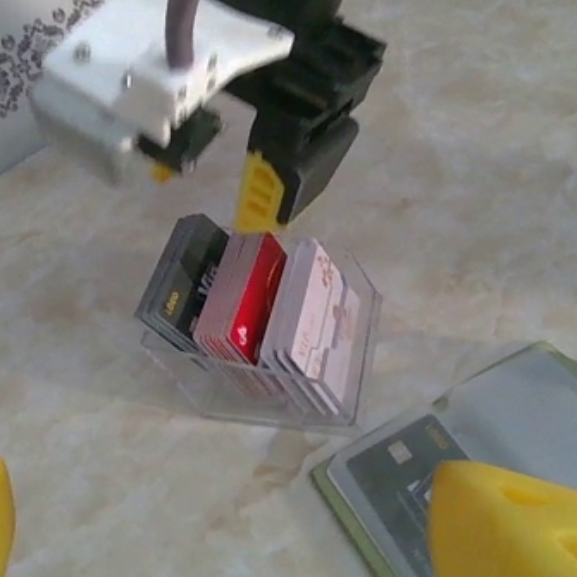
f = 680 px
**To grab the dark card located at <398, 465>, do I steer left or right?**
right

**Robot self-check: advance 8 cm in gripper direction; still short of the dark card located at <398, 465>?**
yes

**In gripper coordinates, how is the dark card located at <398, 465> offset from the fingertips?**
9.1 cm right / 17.9 cm down / 19.0 cm forward

